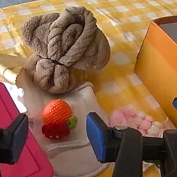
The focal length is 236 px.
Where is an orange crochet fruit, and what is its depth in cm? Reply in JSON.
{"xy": [58, 115], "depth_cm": 29.5}
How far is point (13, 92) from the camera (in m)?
0.301
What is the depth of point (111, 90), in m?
0.385
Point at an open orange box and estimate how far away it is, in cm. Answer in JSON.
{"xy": [167, 73], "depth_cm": 33.8}
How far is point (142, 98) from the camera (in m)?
0.374
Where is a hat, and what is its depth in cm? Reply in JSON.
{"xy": [135, 120], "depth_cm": 30.6}
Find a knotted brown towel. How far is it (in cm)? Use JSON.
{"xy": [67, 49], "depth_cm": 33.0}
